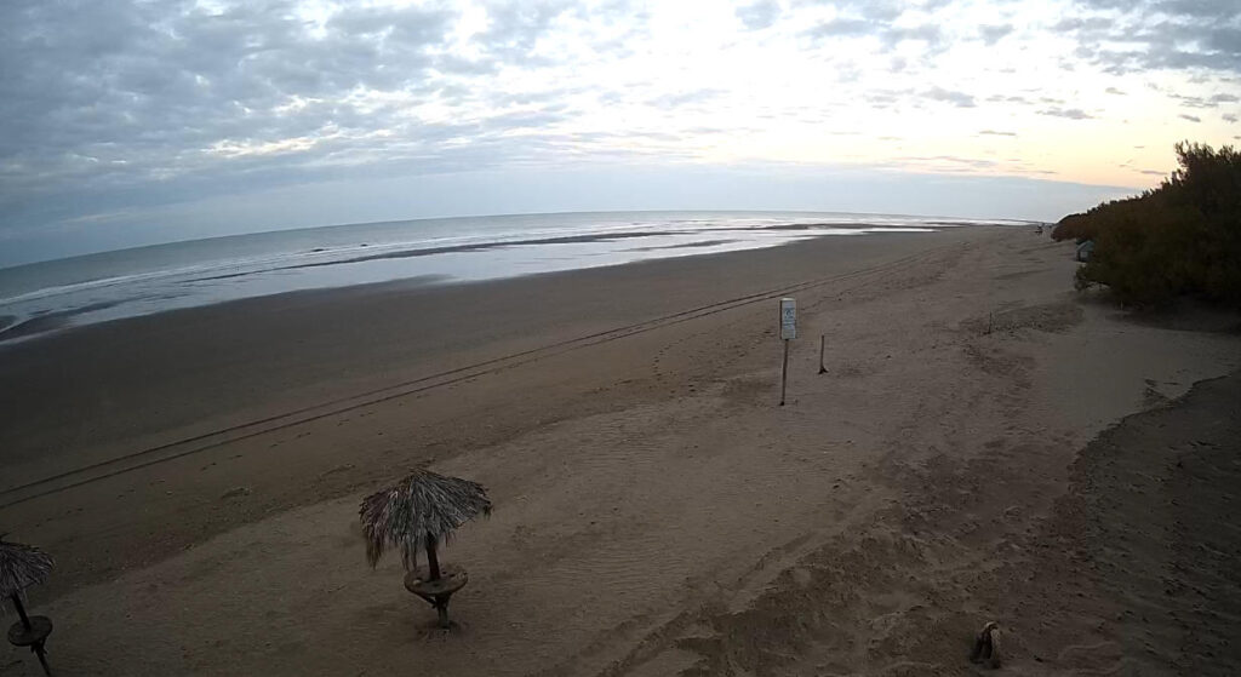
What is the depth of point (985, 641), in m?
4.625
